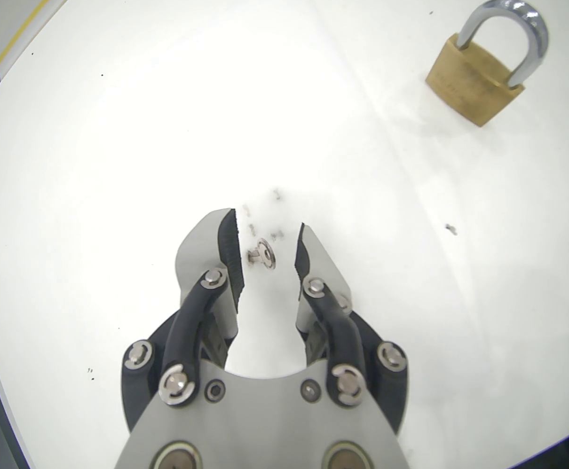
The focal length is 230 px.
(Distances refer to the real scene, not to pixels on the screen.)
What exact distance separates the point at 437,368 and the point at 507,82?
151 millimetres

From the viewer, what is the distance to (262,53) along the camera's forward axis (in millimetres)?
161

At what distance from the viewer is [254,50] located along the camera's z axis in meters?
0.16

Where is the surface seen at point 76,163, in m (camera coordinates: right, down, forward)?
(-0.197, -0.068, 0.192)

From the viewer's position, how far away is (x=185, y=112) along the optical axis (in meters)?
0.17

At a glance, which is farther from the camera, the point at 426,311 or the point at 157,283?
the point at 157,283

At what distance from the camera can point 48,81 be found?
21.4 cm

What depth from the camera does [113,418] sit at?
16.6cm

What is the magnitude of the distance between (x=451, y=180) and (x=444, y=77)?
0.06 meters

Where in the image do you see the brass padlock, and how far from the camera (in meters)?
(479, 76), 0.107 meters

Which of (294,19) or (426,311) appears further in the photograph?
(294,19)

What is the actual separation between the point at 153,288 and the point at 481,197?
22.4cm

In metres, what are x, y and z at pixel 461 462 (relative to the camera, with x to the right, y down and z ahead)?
(0.104, 0.132, 0.120)

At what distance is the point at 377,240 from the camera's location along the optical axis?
13.7cm

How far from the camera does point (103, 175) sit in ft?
0.60

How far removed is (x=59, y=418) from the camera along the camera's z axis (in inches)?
7.01

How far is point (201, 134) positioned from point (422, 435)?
9.54 inches

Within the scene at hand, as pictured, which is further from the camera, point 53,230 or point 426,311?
point 53,230

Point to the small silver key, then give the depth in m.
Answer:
[264, 256], 0.145 m
